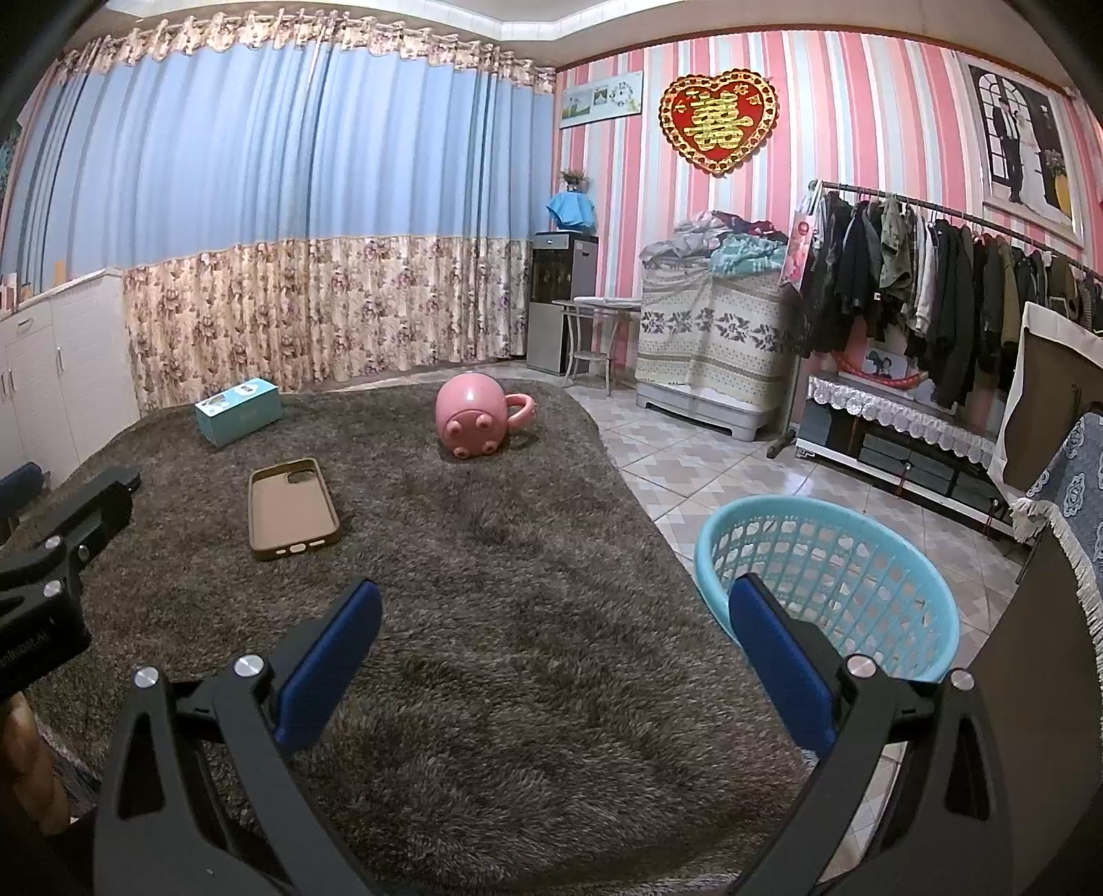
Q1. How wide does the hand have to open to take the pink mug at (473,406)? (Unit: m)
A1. 0.083 m

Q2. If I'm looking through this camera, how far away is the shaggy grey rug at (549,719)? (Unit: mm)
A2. 173 mm

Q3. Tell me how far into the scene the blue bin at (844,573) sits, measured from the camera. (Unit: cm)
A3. 35.6 cm

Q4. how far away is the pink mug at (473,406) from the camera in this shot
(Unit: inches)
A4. 16.1 in

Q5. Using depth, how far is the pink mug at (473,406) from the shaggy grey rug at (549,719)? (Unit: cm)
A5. 30.1 cm

